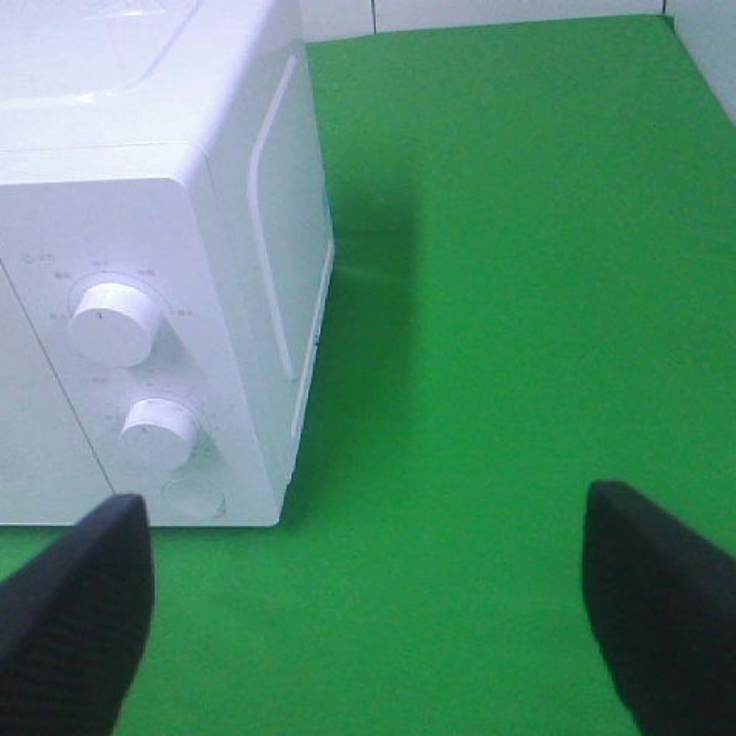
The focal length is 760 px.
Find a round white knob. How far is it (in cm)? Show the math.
Pixel: (115, 322)
Edge pixels: (77, 309), (154, 340)
Apparent size = sqrt((154 - 77)**2 + (340 - 309)**2) = 83 px
Actual size ~ 3.4 cm
Depth = focal length * actual size / apparent size = 760 * 3.4 / 83 = 31.1 cm
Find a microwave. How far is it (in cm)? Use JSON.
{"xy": [101, 249], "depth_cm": 32.2}
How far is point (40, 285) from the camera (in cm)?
33.8
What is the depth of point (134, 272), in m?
0.33
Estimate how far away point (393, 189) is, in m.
0.73
